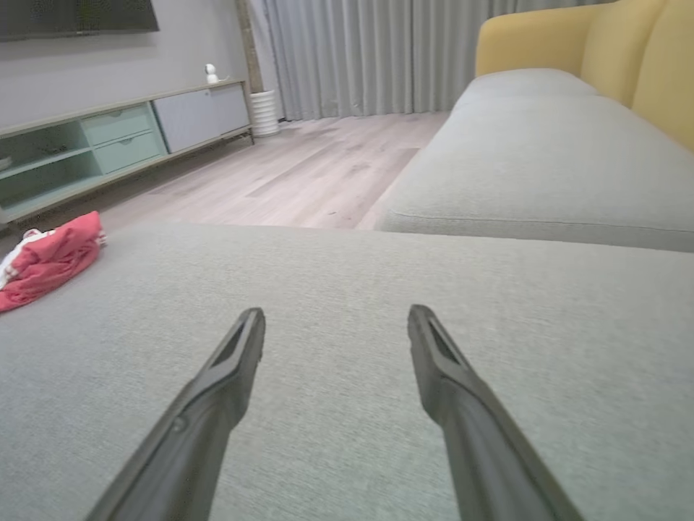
the garment located at [24, 271] range from camera (m) ... 0.39
range to pixel [173, 166] (m) ... 2.73
line length pixel [590, 357] to the garment located at [24, 271] (m) ... 0.56
depth reading for pixel [590, 357] (m) ... 0.23
